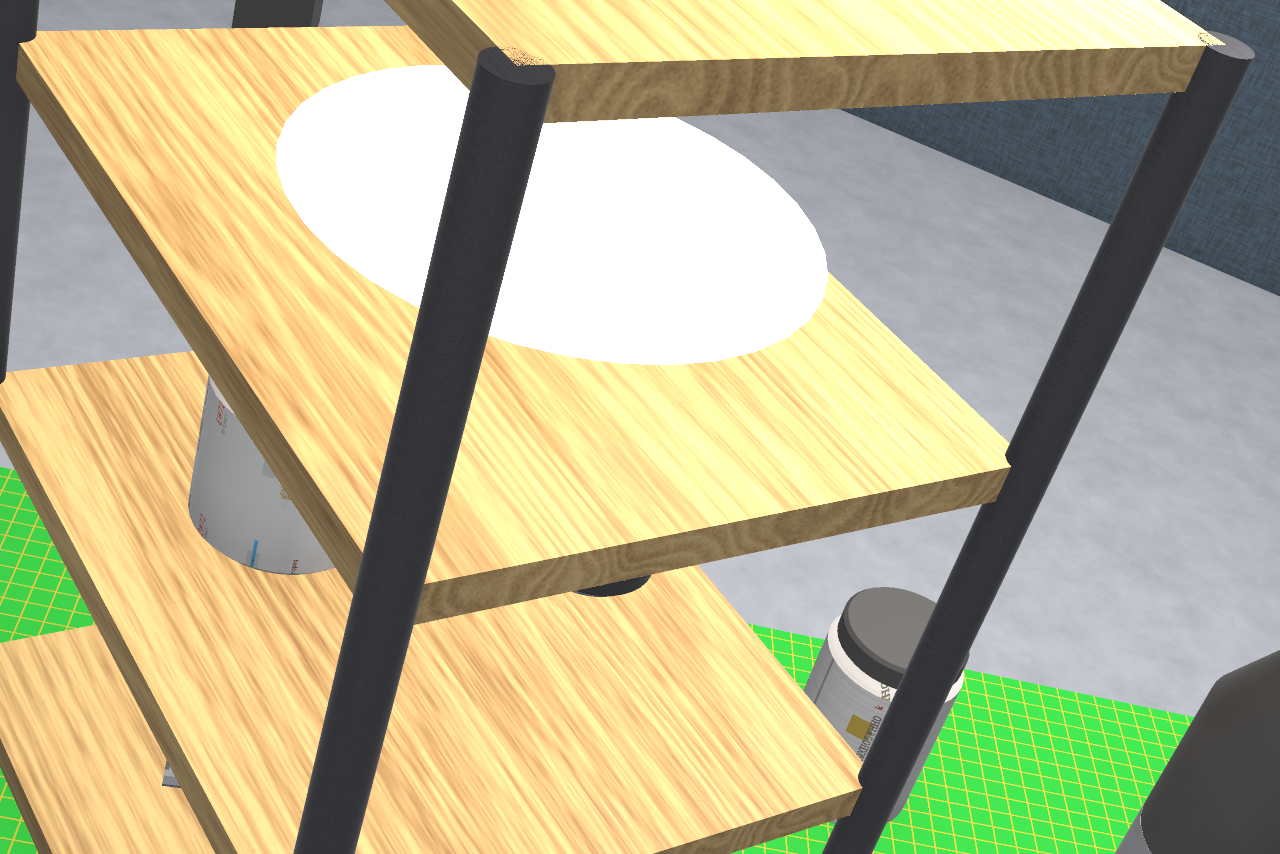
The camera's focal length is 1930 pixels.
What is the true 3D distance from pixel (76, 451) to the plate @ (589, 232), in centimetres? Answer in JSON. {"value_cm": 26.8}
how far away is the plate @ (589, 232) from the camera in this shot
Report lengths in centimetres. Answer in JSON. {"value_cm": 78.5}
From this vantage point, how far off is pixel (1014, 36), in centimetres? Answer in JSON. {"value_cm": 59.3}
